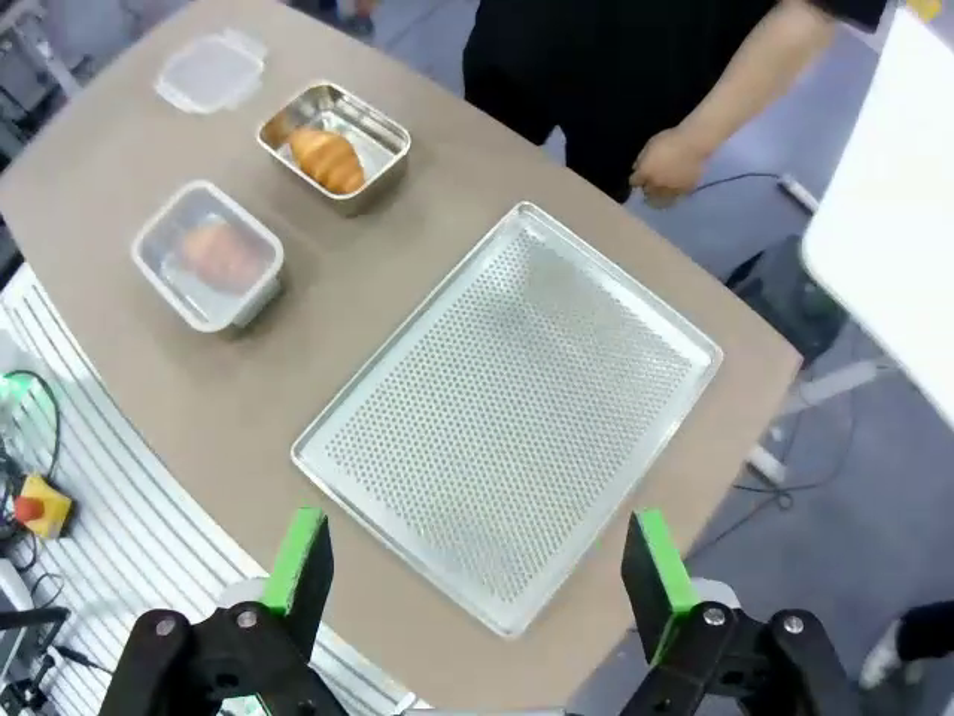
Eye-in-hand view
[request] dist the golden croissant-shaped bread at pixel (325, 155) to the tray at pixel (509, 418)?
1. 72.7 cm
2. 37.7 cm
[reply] 2. 37.7 cm
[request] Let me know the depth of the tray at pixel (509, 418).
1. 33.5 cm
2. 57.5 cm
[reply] 2. 57.5 cm
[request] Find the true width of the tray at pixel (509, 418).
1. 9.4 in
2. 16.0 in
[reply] 2. 16.0 in
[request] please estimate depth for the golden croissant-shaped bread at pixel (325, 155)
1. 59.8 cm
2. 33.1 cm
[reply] 1. 59.8 cm
